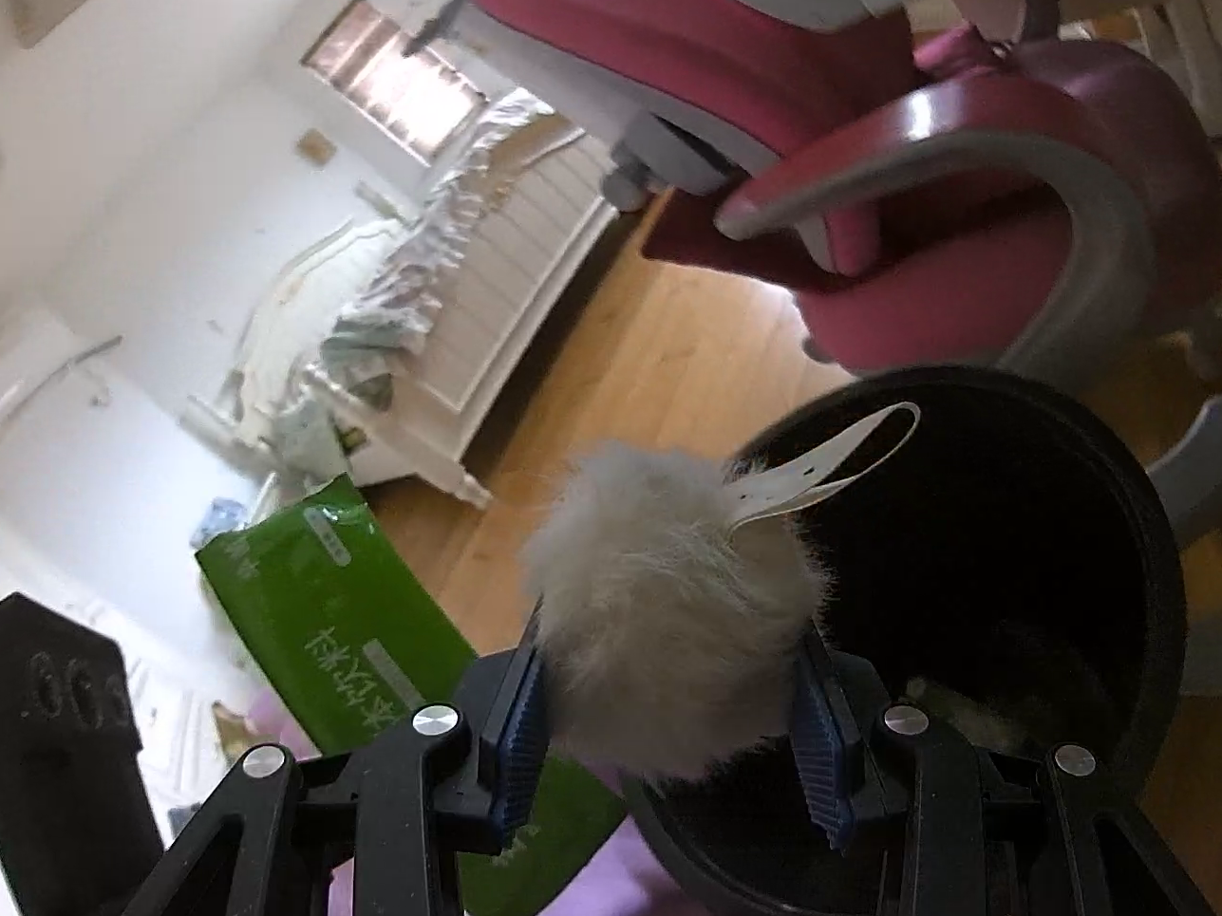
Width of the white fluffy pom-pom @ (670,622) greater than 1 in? Yep
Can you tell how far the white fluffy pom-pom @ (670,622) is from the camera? Around 0.095 m
